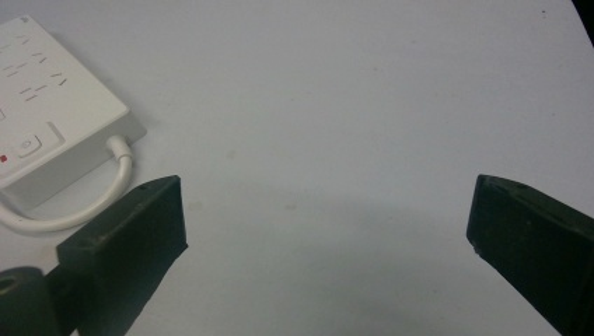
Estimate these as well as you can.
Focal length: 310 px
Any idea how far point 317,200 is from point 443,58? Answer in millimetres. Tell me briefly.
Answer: Straight-line distance, point 317,200 to point 443,58: 173mm.
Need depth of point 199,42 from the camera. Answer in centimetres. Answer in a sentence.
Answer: Seen from the camera, point 199,42 lies at a depth of 29.2cm.
